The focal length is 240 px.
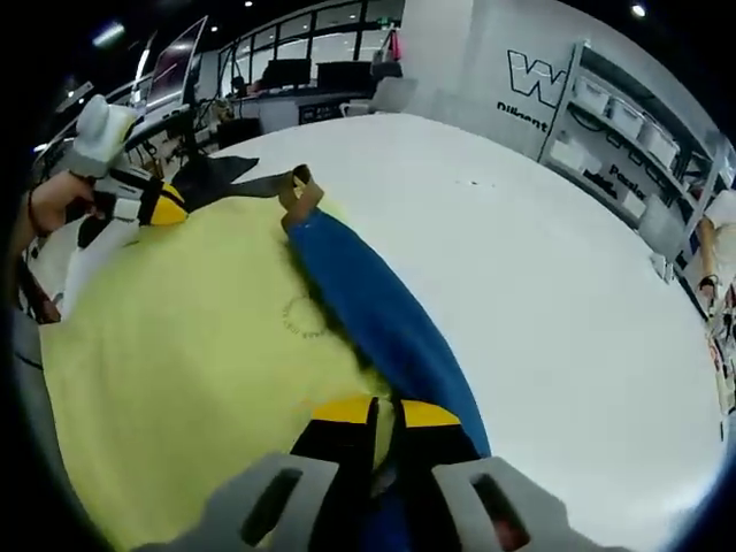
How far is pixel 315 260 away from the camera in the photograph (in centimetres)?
16.0

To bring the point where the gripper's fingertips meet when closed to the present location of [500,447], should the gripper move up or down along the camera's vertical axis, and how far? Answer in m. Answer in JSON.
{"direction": "down", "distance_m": 0.037}

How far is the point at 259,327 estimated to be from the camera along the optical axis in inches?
5.38

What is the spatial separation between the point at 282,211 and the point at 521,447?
0.908ft

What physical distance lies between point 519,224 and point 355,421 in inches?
12.00

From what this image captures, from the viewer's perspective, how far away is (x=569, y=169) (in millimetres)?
1224

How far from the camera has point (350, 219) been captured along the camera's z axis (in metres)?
0.23

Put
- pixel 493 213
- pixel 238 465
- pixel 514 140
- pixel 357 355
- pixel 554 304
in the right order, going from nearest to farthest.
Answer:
pixel 238 465, pixel 357 355, pixel 554 304, pixel 493 213, pixel 514 140

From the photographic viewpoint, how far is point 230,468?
78 millimetres

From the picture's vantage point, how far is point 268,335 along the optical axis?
0.13m

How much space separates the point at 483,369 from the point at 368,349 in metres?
0.08

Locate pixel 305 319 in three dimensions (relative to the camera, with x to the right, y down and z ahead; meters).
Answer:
(-0.048, 0.020, 0.145)

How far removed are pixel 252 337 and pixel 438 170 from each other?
35.8 cm

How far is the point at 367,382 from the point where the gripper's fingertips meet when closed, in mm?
20

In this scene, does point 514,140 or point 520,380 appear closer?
point 520,380

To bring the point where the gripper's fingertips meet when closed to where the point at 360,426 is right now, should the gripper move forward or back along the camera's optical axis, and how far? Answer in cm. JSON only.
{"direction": "back", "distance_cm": 4.9}

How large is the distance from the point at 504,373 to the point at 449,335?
4.7 cm

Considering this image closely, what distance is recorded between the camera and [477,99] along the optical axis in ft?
5.62

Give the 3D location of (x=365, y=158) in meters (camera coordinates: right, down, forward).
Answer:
(-0.027, -0.209, 0.352)

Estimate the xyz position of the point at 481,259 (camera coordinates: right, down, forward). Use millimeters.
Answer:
(92, -26, 213)

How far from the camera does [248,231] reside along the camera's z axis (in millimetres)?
194

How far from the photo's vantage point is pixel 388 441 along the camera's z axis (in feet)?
0.34

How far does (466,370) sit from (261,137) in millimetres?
590

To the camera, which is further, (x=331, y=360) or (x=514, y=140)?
(x=514, y=140)

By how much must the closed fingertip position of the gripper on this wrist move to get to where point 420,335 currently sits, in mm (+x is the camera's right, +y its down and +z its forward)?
(9, -30, -4)

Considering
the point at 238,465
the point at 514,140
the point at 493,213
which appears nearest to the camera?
the point at 238,465

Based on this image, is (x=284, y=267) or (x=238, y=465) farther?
(x=284, y=267)
